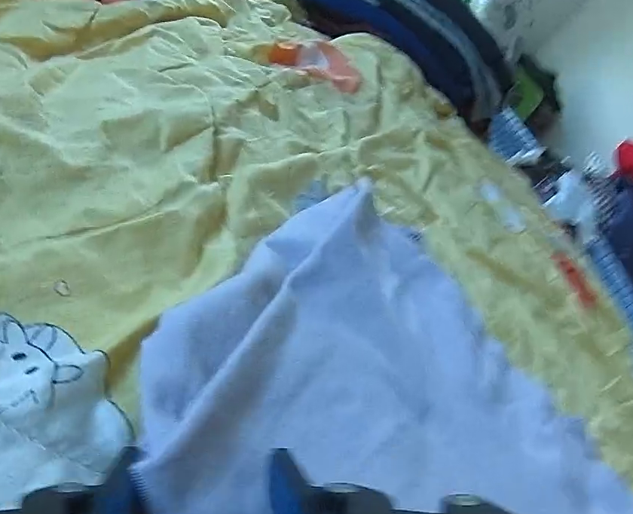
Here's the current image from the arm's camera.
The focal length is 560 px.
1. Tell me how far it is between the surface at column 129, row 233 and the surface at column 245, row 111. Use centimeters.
~13.9 cm
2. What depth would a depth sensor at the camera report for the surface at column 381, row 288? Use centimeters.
~27.6 cm
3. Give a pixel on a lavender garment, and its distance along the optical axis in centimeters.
column 366, row 384, 21.9 cm
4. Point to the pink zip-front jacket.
I'd need a view that shows the pink zip-front jacket, and this one doesn't.
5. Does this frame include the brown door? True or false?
false
